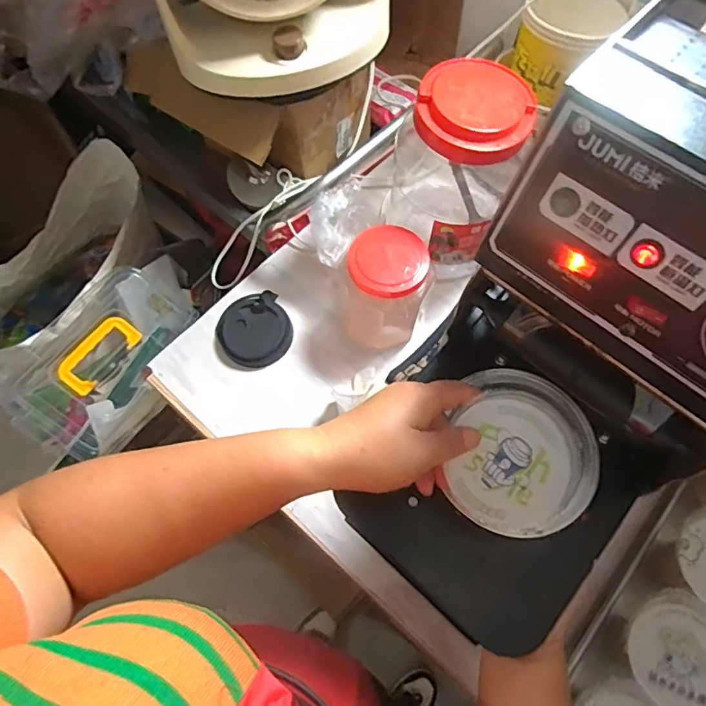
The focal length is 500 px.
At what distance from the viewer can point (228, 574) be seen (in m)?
1.204

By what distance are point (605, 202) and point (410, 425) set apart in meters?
0.170

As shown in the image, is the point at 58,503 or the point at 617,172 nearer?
the point at 617,172

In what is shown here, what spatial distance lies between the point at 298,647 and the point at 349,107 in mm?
654

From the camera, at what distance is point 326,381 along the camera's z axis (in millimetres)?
615

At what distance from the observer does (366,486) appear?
0.324 m

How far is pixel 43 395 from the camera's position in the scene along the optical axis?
0.795 meters

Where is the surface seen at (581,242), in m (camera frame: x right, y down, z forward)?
(0.131, -0.063, 0.289)

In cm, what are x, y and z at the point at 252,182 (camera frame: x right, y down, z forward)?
(-14.3, -24.2, 71.6)

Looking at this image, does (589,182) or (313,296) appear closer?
(589,182)

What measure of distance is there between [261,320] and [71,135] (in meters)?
0.616

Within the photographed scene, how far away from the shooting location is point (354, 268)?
0.551 metres

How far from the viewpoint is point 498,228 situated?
31.1 cm

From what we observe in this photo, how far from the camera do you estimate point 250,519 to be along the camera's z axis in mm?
335

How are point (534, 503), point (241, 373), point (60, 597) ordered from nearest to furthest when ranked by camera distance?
1. point (60, 597)
2. point (534, 503)
3. point (241, 373)

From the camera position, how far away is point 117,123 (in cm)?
92.7

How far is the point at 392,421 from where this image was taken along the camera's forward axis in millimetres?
320

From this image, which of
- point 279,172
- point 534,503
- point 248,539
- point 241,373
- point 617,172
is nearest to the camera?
point 617,172

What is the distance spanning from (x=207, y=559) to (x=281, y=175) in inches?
36.36

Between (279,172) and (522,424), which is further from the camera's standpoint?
(279,172)

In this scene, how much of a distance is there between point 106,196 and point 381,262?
65.4cm

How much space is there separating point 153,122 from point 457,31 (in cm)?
56.3

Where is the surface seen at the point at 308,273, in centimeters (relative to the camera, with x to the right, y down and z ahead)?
(-6.0, -10.6, 67.5)
